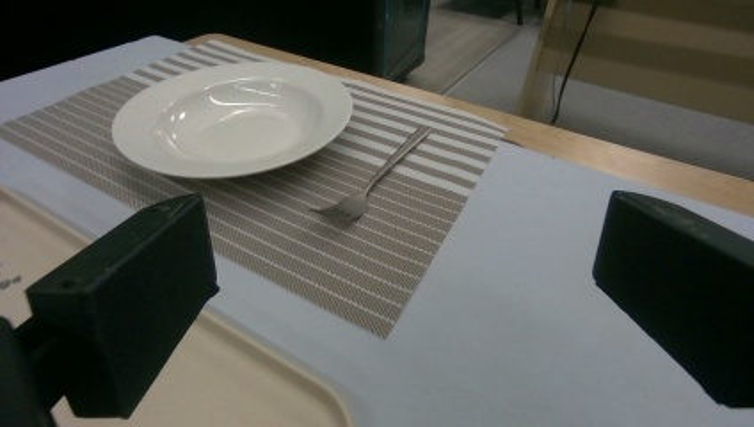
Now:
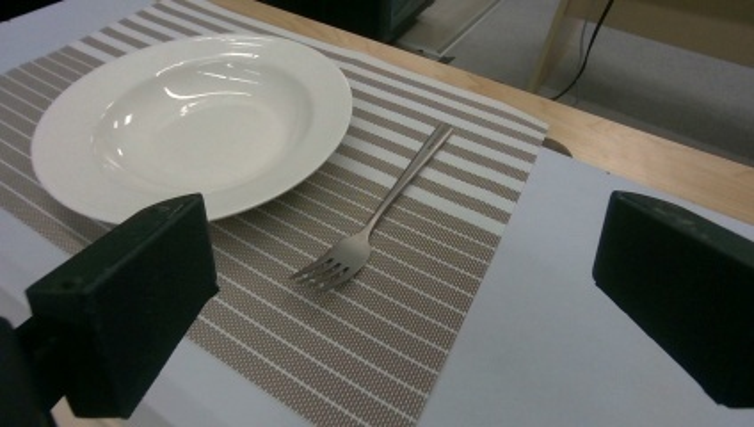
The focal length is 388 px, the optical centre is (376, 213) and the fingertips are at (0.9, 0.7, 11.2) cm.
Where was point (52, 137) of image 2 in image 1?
[128, 123]
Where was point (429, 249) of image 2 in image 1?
[412, 205]
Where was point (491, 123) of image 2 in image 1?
[461, 126]
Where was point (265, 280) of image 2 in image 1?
[285, 223]
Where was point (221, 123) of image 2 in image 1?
[251, 123]
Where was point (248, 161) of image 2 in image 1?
[270, 146]
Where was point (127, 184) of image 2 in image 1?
[179, 157]
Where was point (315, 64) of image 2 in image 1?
[323, 81]
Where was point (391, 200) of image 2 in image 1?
[382, 174]
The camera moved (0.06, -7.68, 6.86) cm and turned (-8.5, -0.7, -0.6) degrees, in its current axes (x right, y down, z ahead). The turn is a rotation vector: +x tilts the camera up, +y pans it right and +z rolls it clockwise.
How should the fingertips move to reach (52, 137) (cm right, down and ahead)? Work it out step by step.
In image 1: (128, 123)
Lens distortion: small
With the camera's turn undone = (128, 123) rotated by (8.5, 0.7, 0.6) degrees = (124, 58)
Parallax in y = 58 - 137 = -79 px
Pixels from centre = 58 - 213 = -155 px
Depth = (focal length × move down - pixels from centre × move ahead) / parallax = (388 × (-7.68) - (-155) × 6.86) / (-79) = (-2979.84 - (-1063.3)) / (-79) = -1916.54 / (-79) = 24.3 cm
Right of the camera ≈ -20.5 cm
Down from the camera ≈ -4.8 cm
From the fingertips = (right, down, depth) - fingertips = (-20.5, -4.8, 24.3) - (0.9, 0.7, 11.2) = (-21.4, -5.5, 13.1) cm
Between the fingers? no
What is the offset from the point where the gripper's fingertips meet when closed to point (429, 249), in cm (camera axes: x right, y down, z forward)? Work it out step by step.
In image 1: (412, 205)
Lens distortion: small
With the camera's turn undone = (412, 205) rotated by (8.5, 0.7, 0.6) degrees = (418, 147)
Parallax in y = 147 - 249 = -102 px
Pixels from centre = 147 - 213 = -66 px
Depth = (focal length × move down - pixels from centre × move ahead) / parallax = (388 × (-7.68) - (-66) × 6.86) / (-102) = (-2979.84 - (-452.76)) / (-102) = -2527.08 / (-102) = 24.8 cm
Right of the camera = (x - centre x) × depth / focal length = (429 - 376) × 24.8 / 388 = 3.4 cm
Down from the camera = (y - centre y) × depth / focal length = (249 - 213) × 24.8 / 388 = 2.3 cm
From the fingertips = (right, down, depth) - fingertips = (3.4, 2.3, 24.8) - (0.9, 0.7, 11.2) = (2.5, 1.6, 13.6) cm
Between the fingers? no
